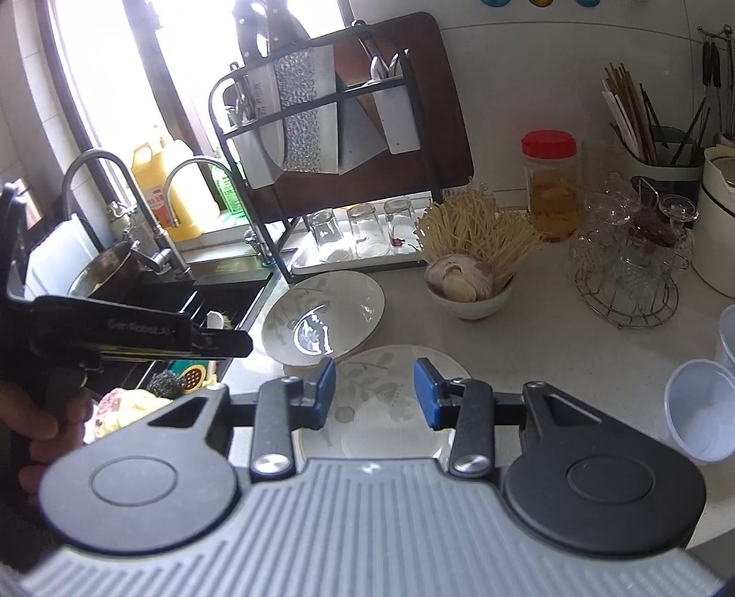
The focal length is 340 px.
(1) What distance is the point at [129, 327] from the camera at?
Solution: Estimated at 13.1 cm.
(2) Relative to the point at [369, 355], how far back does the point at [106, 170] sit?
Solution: The point at [106, 170] is farther by 54.7 cm.
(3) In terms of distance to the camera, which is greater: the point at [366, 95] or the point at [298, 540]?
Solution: That would be the point at [366, 95].
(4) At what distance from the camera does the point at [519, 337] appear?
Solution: 39.3 cm.
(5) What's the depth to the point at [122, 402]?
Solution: Estimated at 44.0 cm.
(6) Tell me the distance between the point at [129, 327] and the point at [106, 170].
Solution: Somewhere around 126.9 cm.
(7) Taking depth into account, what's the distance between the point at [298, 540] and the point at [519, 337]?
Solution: I'd say 40.6 cm.
